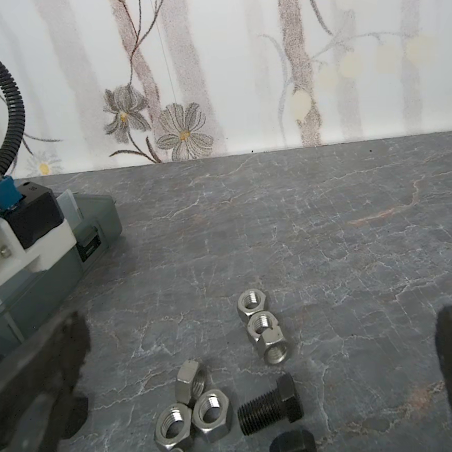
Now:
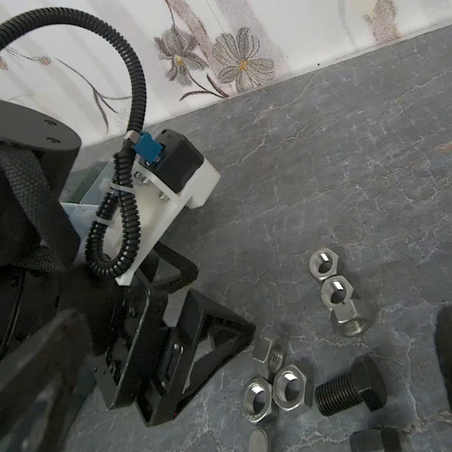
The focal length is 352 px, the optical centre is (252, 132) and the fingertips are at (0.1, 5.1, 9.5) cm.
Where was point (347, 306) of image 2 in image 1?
[275, 330]
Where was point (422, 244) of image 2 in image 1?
[336, 292]
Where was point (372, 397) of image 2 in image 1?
[295, 407]
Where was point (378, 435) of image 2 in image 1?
[301, 436]
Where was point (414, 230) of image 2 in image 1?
[330, 280]
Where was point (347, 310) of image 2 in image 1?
[275, 334]
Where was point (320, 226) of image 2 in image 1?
[247, 274]
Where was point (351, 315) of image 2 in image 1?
[278, 338]
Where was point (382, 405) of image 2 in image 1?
[301, 418]
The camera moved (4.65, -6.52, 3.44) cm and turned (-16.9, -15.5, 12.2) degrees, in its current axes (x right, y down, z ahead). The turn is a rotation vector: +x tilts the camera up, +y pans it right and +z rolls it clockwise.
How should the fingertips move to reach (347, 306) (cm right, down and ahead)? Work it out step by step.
In image 1: (275, 330)
Lens distortion: small
Corrected for the turn = (275, 330) rotated by (16.9, 15.5, -12.2) degrees = (397, 200)
Parallax in y = 200 - 306 = -106 px
Pixels from centre = 200 - 132 = 68 px
Depth = (focal length * move down - pixels from centre * move ahead) / parallax = (352 * (-6.52) - 68 * 3.44) / (-106) = (-2295.04 - 233.92) / (-106) = -2528.96 / (-106) = 23.9 cm
Right of the camera ~ 6.5 cm
Down from the camera ~ 11.0 cm
From the fingertips = (right, down, depth) - fingertips = (6.5, 11.0, 23.9) - (0.1, 5.1, 9.5) = (6.4, 5.9, 14.4) cm
Would the fingertips close on that exact spot? no
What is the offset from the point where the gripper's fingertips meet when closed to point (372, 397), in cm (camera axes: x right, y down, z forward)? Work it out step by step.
In image 1: (295, 407)
Lens distortion: small
Corrected for the turn = (295, 407) rotated by (16.9, 15.5, -12.2) degrees = (426, 261)
Parallax in y = 261 - 397 = -136 px
Pixels from centre = 261 - 132 = 129 px
Depth = (focal length * move down - pixels from centre * move ahead) / parallax = (352 * (-6.52) - 129 * 3.44) / (-136) = (-2295.04 - 443.76) / (-136) = -2738.8 / (-136) = 20.1 cm
Right of the camera ~ 6.9 cm
Down from the camera ~ 14.1 cm
From the fingertips = (right, down, depth) - fingertips = (6.9, 14.1, 20.1) - (0.1, 5.1, 9.5) = (6.8, 9.0, 10.6) cm
Would the fingertips close on that exact spot? no
